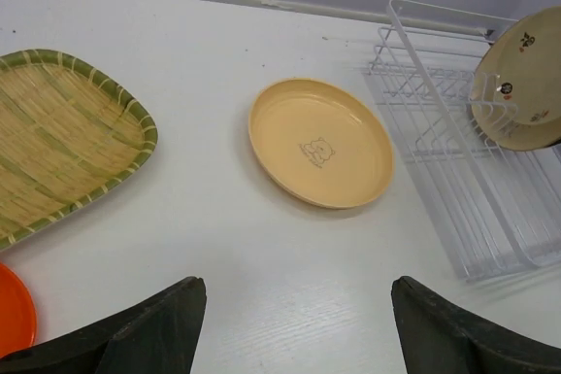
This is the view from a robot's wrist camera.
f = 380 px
Could you tell me how far to the left or right the round orange-tan plate located at (320, 143) is from the fingers?
Answer: Right by 17 mm.
How far would the fingers have to move in a straight line to touch the yellow-green woven-look plate located at (76, 133)?
Answer: 347 mm.
Could you estimate how far the small orange-red plate located at (17, 318) is from the fingertips of the gripper?
Answer: 273 mm.
What's the along-axis gap between the gripper tips and the round orange-tan plate located at (320, 143)?
Answer: 331 mm.
